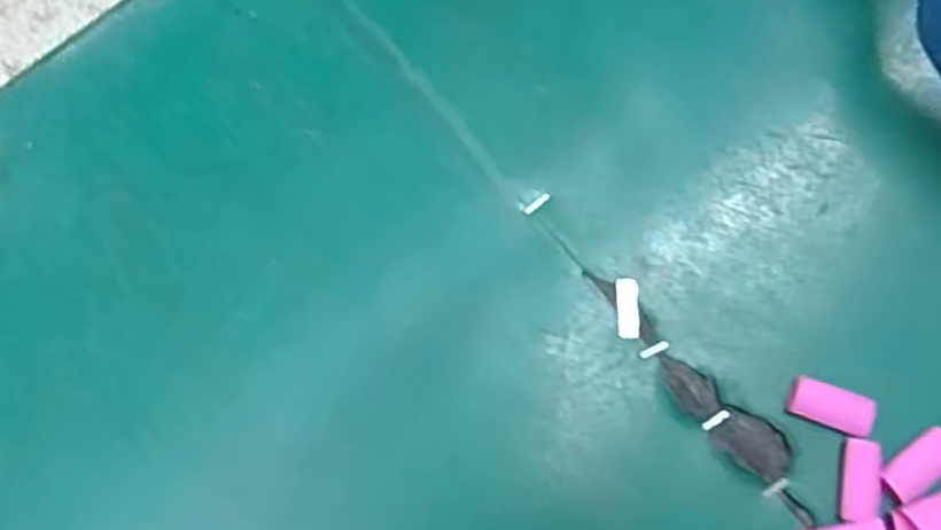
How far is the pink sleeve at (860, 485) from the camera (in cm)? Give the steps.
Edges: (861, 438), (858, 522)
True size ≈ 2.6 cm
Size in pixels = √((861 − 858)² + (522 − 438)²) = 84 px
Focal length ≈ 810 px
Distance from the camera = focal length × true size / size in pixels = 810 × 2.6 / 84 = 25.1 cm
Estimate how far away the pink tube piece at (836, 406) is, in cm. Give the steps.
Edges: (789, 391), (874, 422)
True size ≈ 2.8 cm
Size in pixels = √((874 − 789)² + (422 − 391)²) = 90 px
Distance from the camera = focal length × true size / size in pixels = 810 × 2.8 / 90 = 25.2 cm
